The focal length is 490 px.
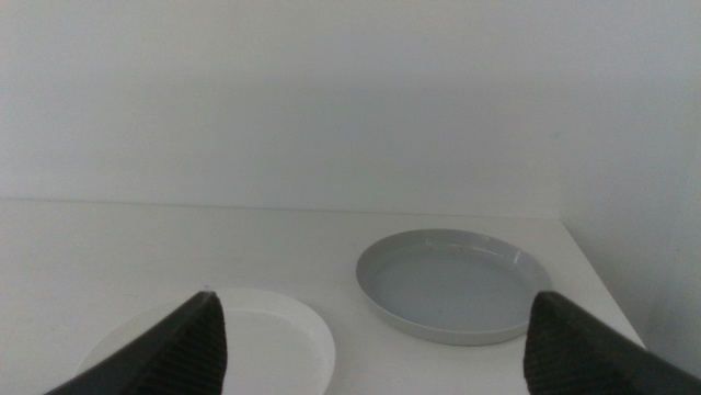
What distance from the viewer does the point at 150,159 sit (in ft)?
2.15

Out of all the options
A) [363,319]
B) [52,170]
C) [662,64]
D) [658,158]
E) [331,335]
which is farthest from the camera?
[52,170]

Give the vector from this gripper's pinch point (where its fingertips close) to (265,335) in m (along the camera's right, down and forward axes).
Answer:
(-0.073, 0.083, 0.302)

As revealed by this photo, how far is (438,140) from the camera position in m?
0.62

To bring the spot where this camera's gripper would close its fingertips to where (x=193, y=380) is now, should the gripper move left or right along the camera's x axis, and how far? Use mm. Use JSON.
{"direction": "left", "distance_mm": 37}

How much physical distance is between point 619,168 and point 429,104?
0.25 m

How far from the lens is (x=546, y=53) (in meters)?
0.57

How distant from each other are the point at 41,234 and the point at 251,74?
31.6 centimetres

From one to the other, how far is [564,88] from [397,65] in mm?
199

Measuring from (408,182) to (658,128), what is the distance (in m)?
0.30

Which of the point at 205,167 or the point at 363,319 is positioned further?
the point at 205,167

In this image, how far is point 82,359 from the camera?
1.236 feet

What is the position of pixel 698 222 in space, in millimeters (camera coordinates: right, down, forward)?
(432, 27, 603)

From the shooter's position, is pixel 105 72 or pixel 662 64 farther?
pixel 105 72

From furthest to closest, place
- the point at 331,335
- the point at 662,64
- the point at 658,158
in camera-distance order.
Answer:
the point at 658,158 → the point at 662,64 → the point at 331,335

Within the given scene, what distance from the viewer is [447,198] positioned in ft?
2.13

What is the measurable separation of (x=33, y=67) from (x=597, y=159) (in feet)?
2.33

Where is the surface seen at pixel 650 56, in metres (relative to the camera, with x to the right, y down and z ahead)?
(0.350, -0.163, 0.566)

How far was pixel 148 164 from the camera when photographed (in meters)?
0.66

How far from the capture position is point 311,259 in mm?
548

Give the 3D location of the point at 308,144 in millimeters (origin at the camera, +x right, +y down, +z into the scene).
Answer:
(-45, -71, 632)

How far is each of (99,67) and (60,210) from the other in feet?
0.65

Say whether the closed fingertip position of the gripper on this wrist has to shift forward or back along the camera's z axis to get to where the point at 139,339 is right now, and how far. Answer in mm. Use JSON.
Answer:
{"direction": "back", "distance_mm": 26}

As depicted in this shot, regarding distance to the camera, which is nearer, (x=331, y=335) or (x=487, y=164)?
(x=331, y=335)

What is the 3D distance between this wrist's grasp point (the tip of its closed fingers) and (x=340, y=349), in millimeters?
304

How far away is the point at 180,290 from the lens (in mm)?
486

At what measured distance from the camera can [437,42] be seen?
576 millimetres
